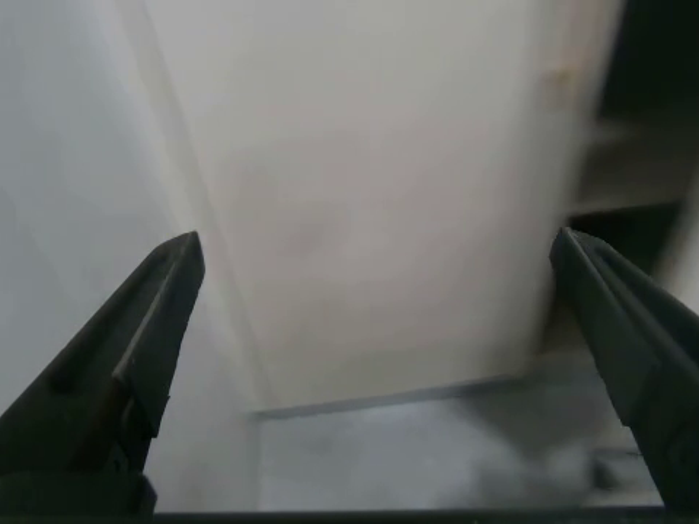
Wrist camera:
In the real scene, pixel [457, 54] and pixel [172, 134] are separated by 27.3 centimeters, point to point.
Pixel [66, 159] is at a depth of 32.7 centimeters.
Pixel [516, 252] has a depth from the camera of 58.4 centimeters.
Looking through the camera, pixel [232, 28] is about 39.5 centimeters away.
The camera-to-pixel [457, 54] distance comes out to 42.6 centimeters.
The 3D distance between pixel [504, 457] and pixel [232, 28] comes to 70.8 centimeters.
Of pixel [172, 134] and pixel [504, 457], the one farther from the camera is pixel [504, 457].
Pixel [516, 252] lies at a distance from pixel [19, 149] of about 50.6 centimeters.
